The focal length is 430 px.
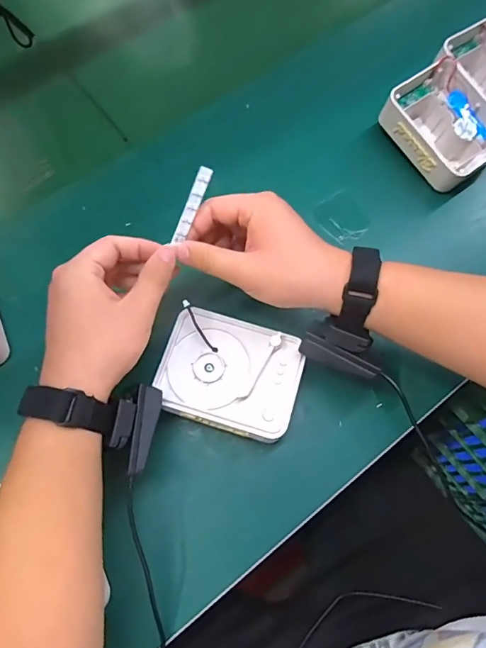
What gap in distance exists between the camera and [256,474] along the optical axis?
408 millimetres

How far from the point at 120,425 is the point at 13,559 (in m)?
0.103

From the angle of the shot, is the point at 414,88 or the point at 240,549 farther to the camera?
the point at 414,88

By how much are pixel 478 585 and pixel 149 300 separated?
1.721 feet

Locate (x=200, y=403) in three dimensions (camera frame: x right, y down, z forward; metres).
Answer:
(-0.037, 0.070, 0.381)

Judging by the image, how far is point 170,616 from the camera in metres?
0.363

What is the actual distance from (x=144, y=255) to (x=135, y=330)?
2.73 inches

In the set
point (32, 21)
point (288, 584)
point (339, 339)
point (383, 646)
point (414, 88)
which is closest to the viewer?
point (339, 339)

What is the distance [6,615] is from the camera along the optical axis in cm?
26.5

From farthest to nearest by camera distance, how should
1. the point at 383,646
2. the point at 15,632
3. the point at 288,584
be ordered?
1. the point at 288,584
2. the point at 383,646
3. the point at 15,632

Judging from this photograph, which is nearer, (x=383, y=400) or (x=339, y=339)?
(x=339, y=339)

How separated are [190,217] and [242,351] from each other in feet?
0.424

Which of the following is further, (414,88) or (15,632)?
(414,88)

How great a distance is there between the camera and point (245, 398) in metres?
0.380

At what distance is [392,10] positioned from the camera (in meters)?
0.612

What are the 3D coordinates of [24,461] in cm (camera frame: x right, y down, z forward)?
(-14.7, 9.2, 29.0)

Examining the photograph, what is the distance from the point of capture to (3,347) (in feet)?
1.377

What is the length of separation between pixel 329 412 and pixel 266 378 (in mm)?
79

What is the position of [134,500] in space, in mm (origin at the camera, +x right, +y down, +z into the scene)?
(-96, 157, 383)

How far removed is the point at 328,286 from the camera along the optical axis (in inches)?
13.36

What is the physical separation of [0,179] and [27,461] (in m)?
0.709

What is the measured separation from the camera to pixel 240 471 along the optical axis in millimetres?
408

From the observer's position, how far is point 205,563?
374 millimetres
